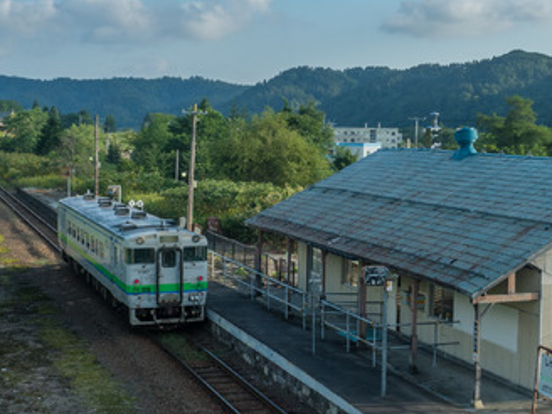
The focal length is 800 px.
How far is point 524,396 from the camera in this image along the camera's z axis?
15.4m

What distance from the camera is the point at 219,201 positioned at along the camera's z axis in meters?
45.4

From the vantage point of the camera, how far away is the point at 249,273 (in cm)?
2840

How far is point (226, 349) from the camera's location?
2129 cm

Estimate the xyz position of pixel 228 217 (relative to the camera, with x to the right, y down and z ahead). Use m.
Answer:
(-2.40, 0.56, 41.49)

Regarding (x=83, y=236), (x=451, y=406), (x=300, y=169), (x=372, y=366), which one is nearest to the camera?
(x=451, y=406)

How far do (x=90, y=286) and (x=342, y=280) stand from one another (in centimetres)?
1049

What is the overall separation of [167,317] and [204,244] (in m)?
2.26

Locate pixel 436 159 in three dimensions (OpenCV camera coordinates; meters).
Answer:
(4.64, -1.39, 22.89)

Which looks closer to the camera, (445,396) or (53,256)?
(445,396)

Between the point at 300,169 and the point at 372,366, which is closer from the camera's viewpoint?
the point at 372,366

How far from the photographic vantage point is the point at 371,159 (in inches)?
1038

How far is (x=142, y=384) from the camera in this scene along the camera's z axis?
17963mm

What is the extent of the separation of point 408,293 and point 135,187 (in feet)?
140

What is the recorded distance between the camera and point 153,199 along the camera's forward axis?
5284 cm

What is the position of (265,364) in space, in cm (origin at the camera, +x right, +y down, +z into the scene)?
(-24, 367, 1888)

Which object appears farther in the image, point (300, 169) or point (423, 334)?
point (300, 169)

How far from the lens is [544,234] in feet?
49.1

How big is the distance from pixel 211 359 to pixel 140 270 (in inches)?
137

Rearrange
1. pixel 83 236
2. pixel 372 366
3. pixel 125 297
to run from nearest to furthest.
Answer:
pixel 372 366, pixel 125 297, pixel 83 236

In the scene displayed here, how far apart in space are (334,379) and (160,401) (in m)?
3.55

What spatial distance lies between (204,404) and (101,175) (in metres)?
52.5

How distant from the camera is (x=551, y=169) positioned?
17986 mm
